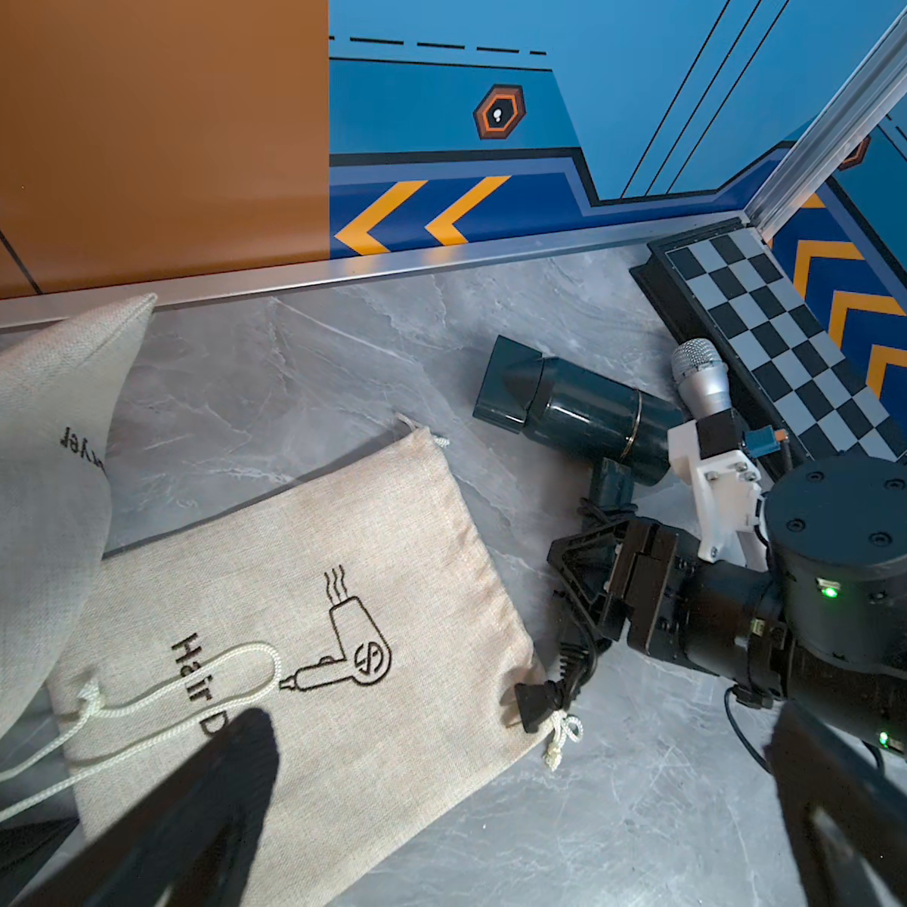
Laterally, the flat bag at [302, 612] lies away from the gripper tips by 137 mm left.
The flat bag at [302, 612] appears at a camera distance of 312 mm.
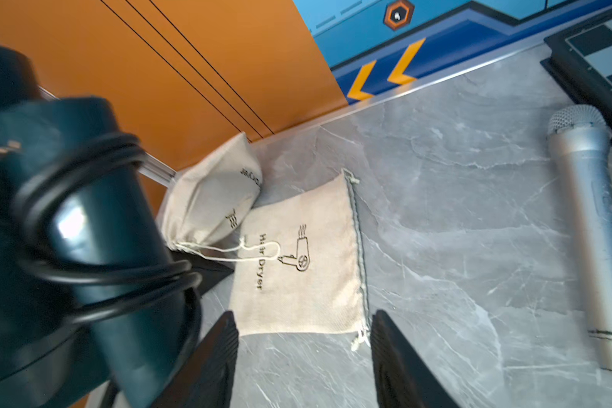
Laterally, the flat beige bag at [301, 271] lies away from the gripper tips by 5 mm left.
The flat beige bag at [301, 271] appears at a camera distance of 406 mm.
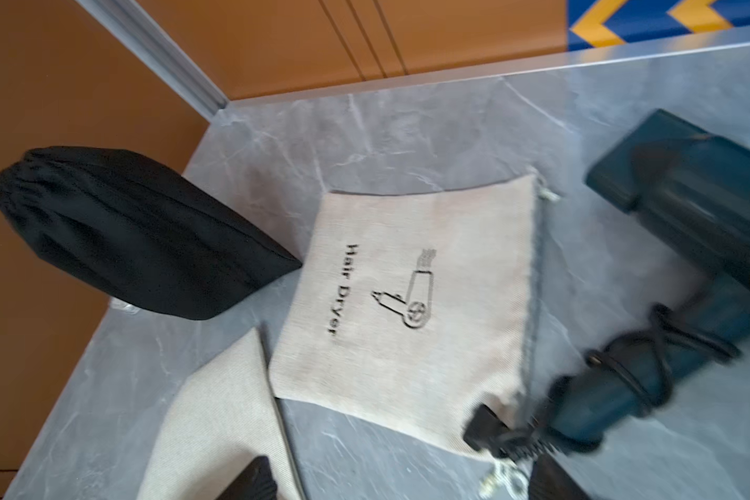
Laterally, the full black drawstring bag at [137, 232] lies away from the gripper tips by 219 mm left.
The full black drawstring bag at [137, 232] appears at a camera distance of 291 mm.
